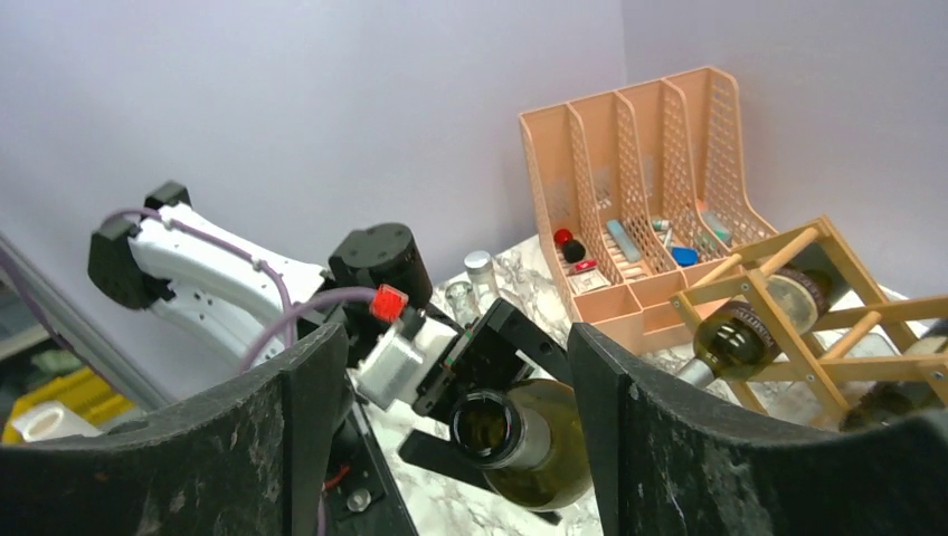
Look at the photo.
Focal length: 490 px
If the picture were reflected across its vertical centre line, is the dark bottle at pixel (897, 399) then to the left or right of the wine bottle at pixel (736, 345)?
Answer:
Left.
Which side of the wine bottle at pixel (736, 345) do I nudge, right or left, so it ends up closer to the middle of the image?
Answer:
Right.
